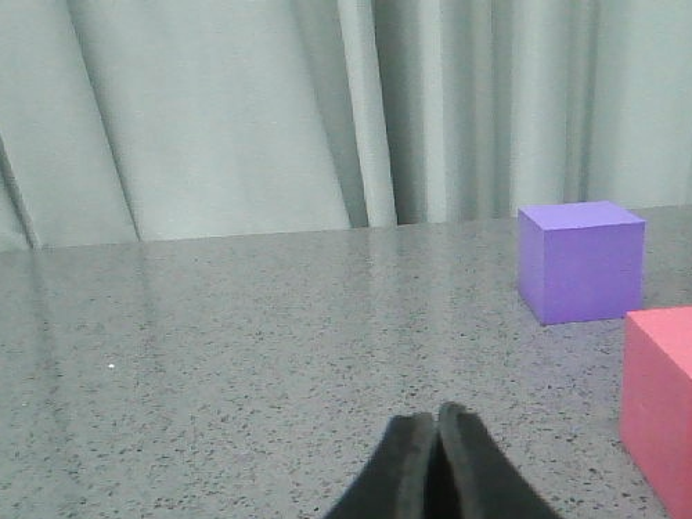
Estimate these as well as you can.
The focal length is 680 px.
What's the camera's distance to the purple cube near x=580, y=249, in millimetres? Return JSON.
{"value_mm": 395}
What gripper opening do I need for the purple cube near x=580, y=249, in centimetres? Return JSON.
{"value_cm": 8.0}
